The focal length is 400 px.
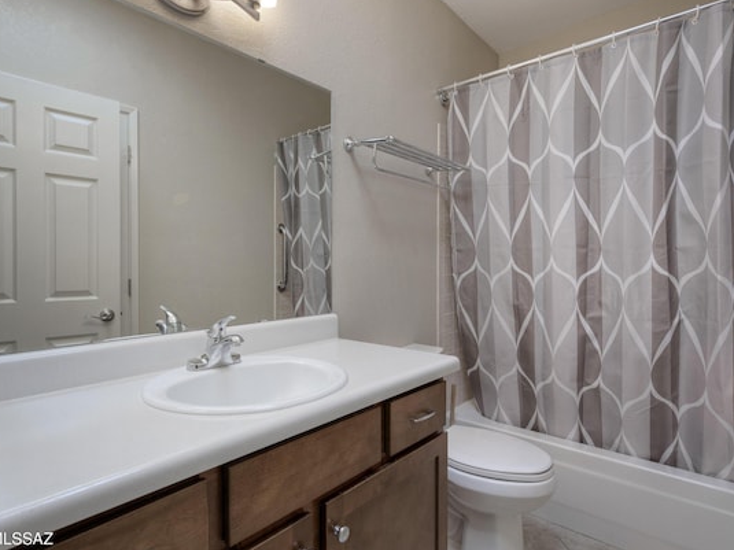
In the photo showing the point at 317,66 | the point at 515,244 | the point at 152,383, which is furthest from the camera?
the point at 515,244

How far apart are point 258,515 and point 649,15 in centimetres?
273

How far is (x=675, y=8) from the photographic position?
1.96 meters

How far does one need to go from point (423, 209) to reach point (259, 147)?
90 cm

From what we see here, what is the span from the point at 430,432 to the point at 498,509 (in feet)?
1.66

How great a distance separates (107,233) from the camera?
3.11 ft

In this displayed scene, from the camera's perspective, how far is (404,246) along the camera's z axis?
70.8 inches

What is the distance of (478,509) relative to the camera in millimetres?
1330

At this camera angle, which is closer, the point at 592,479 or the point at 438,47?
the point at 592,479

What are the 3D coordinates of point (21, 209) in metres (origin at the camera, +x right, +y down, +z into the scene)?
(-0.70, -0.13, 0.83)

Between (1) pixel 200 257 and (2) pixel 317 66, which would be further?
(2) pixel 317 66

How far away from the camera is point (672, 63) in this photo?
147cm

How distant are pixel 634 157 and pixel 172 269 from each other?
5.55ft

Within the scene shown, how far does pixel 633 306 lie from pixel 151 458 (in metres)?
1.69

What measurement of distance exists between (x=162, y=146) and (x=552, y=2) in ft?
6.77

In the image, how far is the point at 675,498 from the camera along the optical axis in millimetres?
1432

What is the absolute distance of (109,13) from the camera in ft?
3.08

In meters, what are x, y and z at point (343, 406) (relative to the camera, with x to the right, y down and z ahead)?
(-0.04, 0.25, 0.78)

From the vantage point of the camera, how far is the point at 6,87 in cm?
81

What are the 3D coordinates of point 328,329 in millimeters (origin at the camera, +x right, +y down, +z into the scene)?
(-133, 191, 1412)

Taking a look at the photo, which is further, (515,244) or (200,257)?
(515,244)

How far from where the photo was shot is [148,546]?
0.53 meters

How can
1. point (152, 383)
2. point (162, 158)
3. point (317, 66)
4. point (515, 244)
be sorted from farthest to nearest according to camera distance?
point (515, 244)
point (317, 66)
point (162, 158)
point (152, 383)
